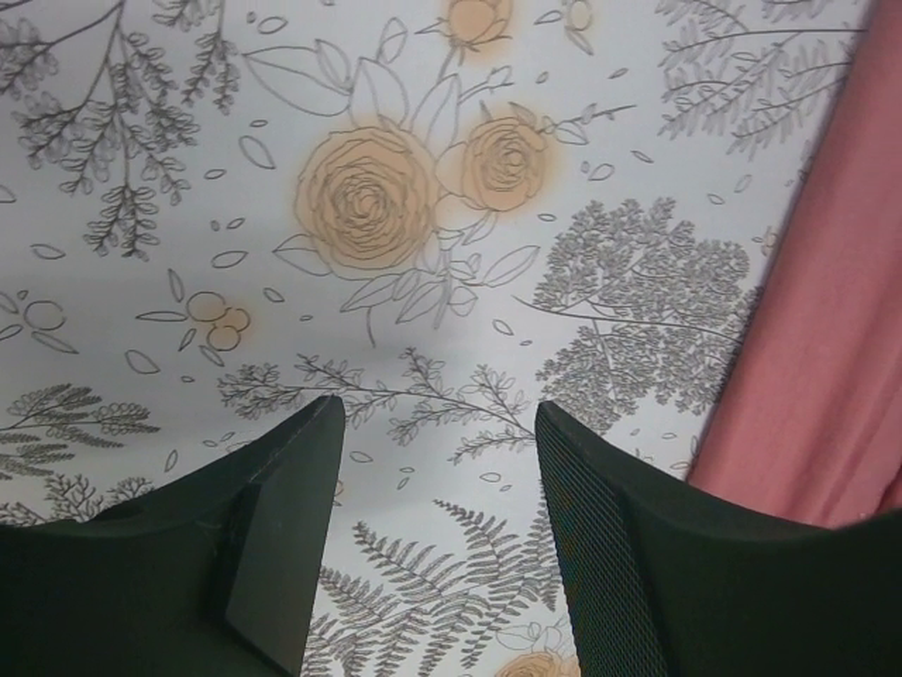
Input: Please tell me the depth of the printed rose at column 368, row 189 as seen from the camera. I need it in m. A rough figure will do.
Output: 0.15 metres or so.
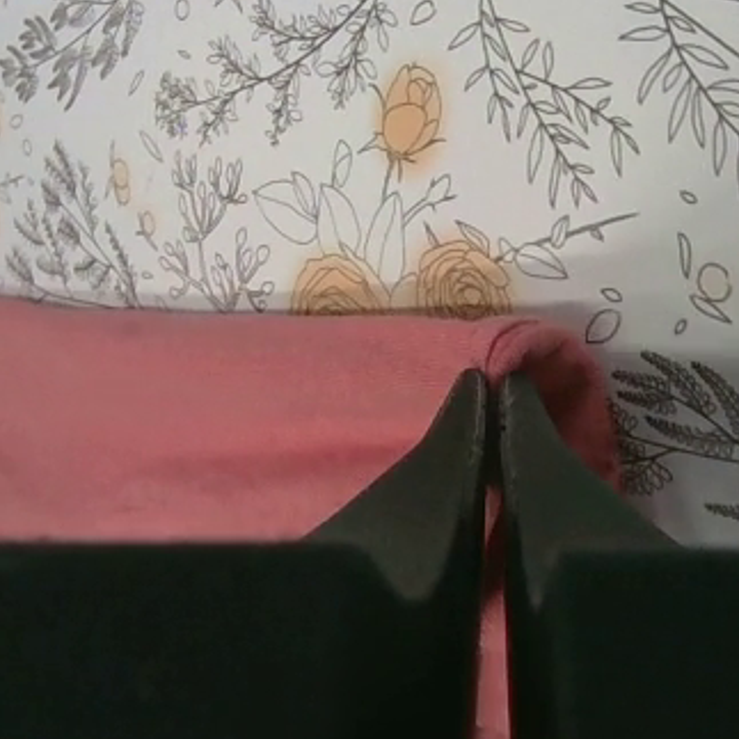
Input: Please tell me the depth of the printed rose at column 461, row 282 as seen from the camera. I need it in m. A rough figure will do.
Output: 0.18 metres or so.
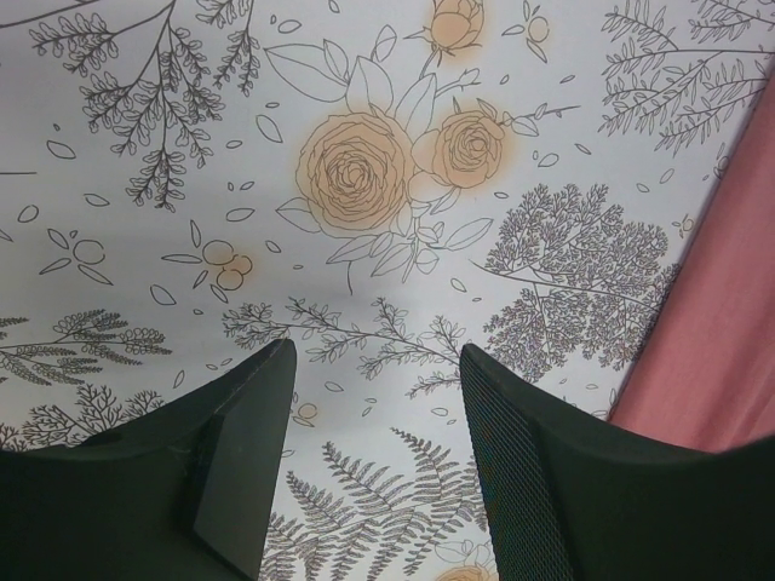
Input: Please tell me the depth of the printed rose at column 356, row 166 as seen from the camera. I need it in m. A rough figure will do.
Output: 0.15 metres or so.
